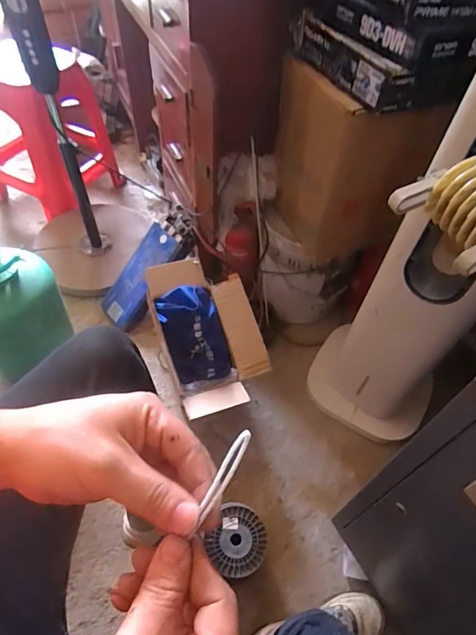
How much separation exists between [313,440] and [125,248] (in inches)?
34.98

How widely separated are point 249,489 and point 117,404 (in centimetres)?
84.3

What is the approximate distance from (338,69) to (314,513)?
937 millimetres

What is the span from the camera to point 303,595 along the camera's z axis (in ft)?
2.86

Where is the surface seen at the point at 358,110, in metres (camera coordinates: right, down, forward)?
(0.209, -0.357, 0.729)

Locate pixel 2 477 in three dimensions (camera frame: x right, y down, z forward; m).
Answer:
(-0.141, 0.096, 0.246)

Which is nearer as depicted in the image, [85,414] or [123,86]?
[85,414]

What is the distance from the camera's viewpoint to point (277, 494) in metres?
0.99

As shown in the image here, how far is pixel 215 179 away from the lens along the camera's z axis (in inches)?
40.08

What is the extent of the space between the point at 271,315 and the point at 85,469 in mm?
1063

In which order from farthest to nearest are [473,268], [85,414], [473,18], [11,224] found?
[11,224]
[473,18]
[473,268]
[85,414]

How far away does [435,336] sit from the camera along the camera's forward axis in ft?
2.86

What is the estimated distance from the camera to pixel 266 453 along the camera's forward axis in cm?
105.1

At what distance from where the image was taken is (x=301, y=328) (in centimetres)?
127.7

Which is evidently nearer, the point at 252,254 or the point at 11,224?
the point at 252,254

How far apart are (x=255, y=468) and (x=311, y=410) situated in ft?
0.75

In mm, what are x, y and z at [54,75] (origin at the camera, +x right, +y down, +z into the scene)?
(-438, -576, 1013)

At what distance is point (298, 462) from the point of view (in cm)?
105.3

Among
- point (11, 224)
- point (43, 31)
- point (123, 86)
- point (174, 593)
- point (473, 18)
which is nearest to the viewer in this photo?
point (174, 593)

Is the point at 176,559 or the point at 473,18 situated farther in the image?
the point at 473,18

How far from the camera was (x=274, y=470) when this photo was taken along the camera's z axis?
102.8 centimetres

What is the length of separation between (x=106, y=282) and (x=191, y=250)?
1.053 ft

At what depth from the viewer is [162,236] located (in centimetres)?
120.6
